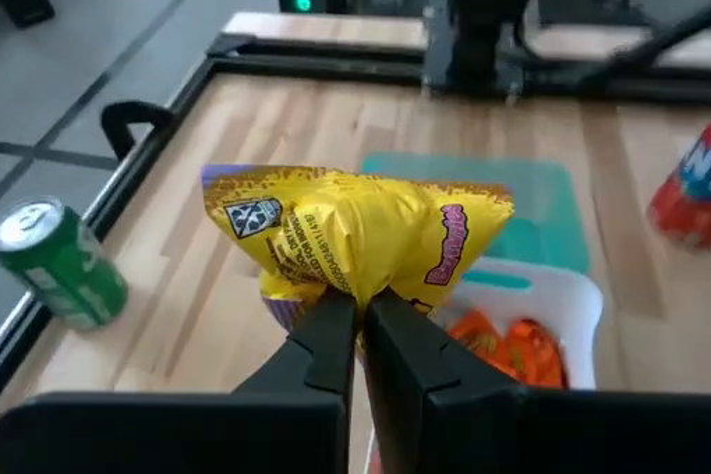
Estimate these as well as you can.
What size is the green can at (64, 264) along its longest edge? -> roughly 5.0 inches
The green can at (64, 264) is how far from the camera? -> roughly 13.6 inches
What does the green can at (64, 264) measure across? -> roughly 2.5 inches
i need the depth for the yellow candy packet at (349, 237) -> roughly 3.8 inches
